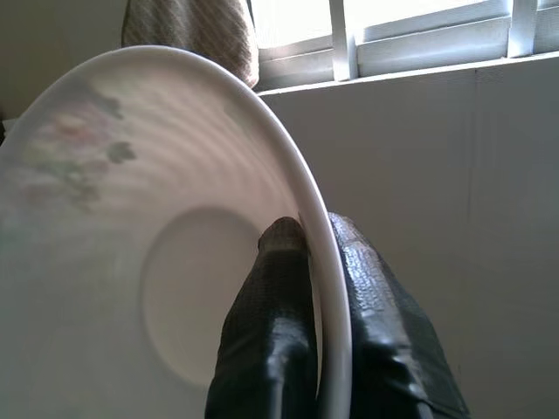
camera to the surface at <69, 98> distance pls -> 10.9 centimeters
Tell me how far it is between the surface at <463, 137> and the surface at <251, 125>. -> 31.3 centimeters
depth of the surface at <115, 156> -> 13.0 centimeters
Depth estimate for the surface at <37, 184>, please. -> 12.6 centimeters
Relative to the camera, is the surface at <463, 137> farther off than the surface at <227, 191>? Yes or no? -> Yes
